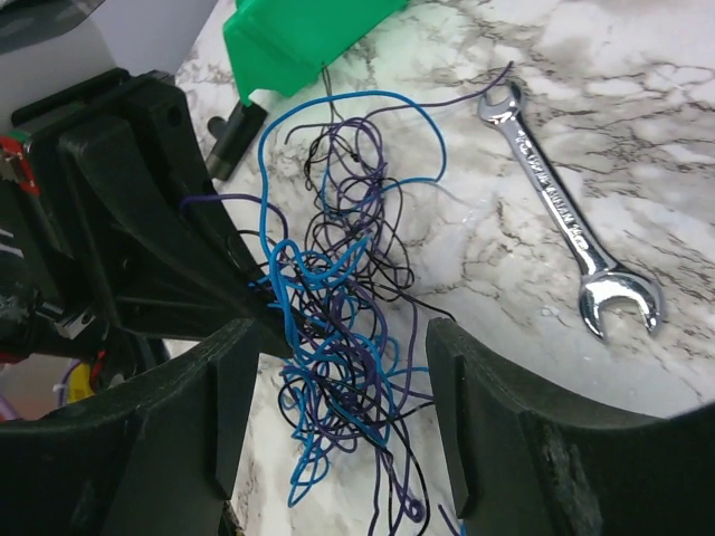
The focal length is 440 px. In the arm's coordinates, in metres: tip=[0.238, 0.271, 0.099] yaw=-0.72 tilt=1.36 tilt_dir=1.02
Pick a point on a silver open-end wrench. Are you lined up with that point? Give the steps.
Silver open-end wrench: pixel (609, 281)
Spot straight below the gripper: (456, 369)
Gap right in the image ≈ 0.073 m
Gap up in the image ≈ 0.024 m
Image right, in the arm's axes = (cos(yaw), sin(yaw)) = (cos(-0.72), sin(-0.72)) = (0.752, -0.659)
Image up, in the arm's axes = (-sin(yaw), cos(yaw)) = (0.659, 0.752)
Move = gap right × image right + gap up × image up = 0.073 × (0.752, -0.659) + 0.024 × (0.659, 0.752) = (0.071, -0.030) m
Target = tip + move = (0.238, 0.271) + (0.071, -0.030) = (0.309, 0.241) m
Distance to move = √(0.071² + (-0.030)²) = 0.077 m
Lined up (within 0.02 m)? 0.077 ≥ 0.02, so no
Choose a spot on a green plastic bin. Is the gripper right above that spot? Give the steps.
Green plastic bin: pixel (282, 41)
Spot straight below the gripper: (456, 369)
Gap right in the image ≈ -0.087 m
Gap up in the image ≈ 0.243 m
Image right, in the arm's axes = (cos(yaw), sin(yaw)) = (cos(-0.72), sin(-0.72)) = (0.752, -0.659)
Image up, in the arm's axes = (-sin(yaw), cos(yaw)) = (0.659, 0.752)
Move = gap right × image right + gap up × image up = -0.087 × (0.752, -0.659) + 0.243 × (0.659, 0.752) = (0.095, 0.240) m
Target = tip + move = (0.238, 0.271) + (0.095, 0.240) = (0.333, 0.511) m
Distance to move = √(0.095² + 0.240²) = 0.258 m
Lined up (within 0.02 m)? 0.258 ≥ 0.02, so no
